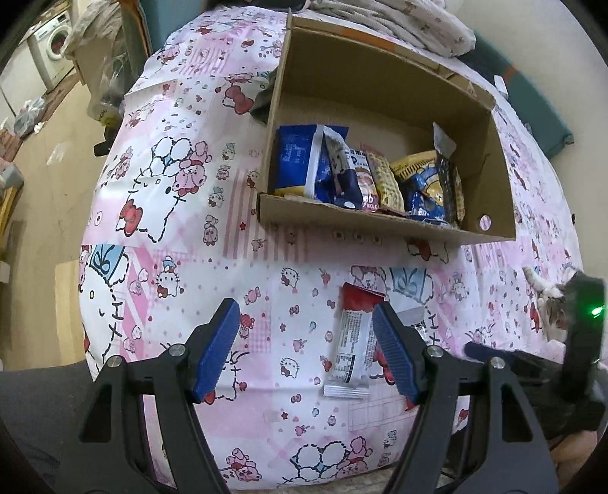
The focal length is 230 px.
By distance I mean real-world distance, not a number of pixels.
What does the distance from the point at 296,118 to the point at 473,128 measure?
9.89 inches

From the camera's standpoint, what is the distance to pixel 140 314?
168 millimetres

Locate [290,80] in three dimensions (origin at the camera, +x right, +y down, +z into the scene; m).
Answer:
(-0.018, -0.192, 0.227)

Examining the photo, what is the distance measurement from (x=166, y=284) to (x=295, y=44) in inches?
10.40

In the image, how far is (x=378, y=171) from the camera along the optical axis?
22.8 cm

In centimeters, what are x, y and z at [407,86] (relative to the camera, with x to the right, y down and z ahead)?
(12.1, -18.7, 21.2)

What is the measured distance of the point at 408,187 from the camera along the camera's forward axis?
0.243m

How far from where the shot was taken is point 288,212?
0.563ft

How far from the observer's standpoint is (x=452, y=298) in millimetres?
244

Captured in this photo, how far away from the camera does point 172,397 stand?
0.050 m

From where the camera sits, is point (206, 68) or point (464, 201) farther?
point (206, 68)

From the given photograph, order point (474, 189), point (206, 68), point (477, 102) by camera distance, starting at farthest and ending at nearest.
1. point (206, 68)
2. point (474, 189)
3. point (477, 102)

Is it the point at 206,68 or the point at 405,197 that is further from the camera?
the point at 206,68

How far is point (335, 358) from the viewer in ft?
0.638

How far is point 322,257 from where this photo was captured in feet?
0.750

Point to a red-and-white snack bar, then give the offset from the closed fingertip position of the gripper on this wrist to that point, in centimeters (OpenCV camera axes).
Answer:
[352, 342], offset (4.1, 5.2, 5.9)

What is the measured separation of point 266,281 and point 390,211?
13.3cm

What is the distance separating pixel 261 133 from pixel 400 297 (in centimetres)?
25.2
